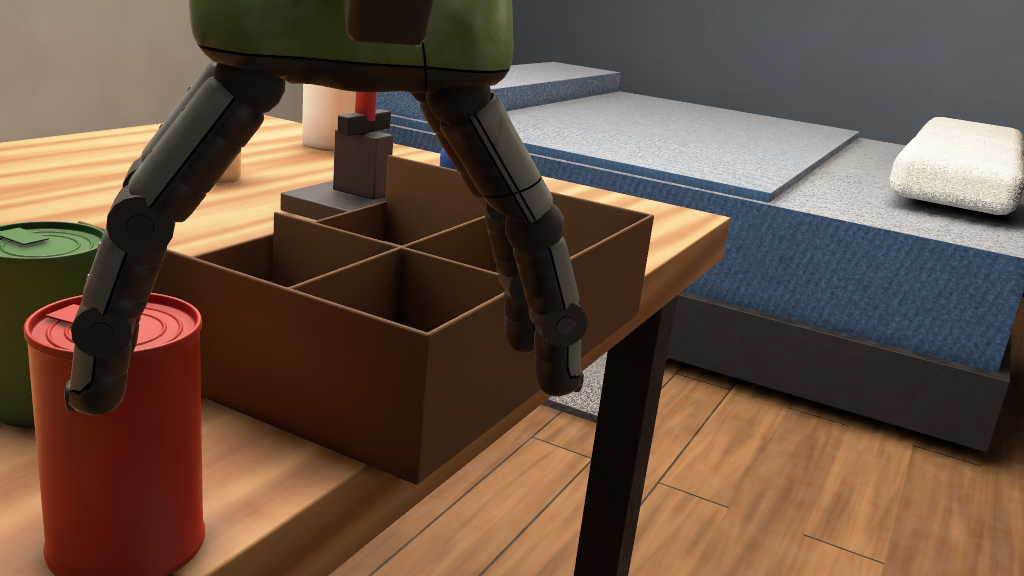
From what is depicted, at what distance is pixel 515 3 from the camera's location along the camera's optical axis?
161.87 inches

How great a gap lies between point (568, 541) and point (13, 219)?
116.3 centimetres

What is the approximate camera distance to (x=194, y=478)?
35.8 centimetres

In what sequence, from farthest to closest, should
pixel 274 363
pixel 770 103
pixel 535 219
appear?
pixel 770 103 > pixel 274 363 > pixel 535 219

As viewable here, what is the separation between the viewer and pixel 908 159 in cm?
222.6

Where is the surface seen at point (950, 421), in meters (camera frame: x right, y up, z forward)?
(1.012, -0.308, 2.065)

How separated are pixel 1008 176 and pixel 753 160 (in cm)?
67.0

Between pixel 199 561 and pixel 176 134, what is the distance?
0.200 m

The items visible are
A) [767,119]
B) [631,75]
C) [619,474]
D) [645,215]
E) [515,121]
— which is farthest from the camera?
[631,75]

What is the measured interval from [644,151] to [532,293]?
2.305m

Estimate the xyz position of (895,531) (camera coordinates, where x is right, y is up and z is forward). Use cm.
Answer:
(76.7, -48.7, 178.9)

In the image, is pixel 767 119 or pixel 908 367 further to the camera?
pixel 767 119

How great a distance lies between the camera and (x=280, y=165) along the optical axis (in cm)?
102.1

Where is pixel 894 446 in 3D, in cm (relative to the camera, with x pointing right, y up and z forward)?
(91.3, -37.8, 213.4)

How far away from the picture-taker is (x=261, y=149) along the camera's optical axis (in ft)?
3.569

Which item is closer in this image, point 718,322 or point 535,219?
point 535,219

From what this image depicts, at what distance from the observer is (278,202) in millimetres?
876

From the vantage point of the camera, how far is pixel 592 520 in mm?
1088

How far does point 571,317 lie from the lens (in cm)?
29.7

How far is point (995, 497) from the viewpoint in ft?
6.419

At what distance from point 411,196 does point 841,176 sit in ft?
7.075

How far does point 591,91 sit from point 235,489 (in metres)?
3.279

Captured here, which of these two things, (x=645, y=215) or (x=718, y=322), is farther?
(x=718, y=322)
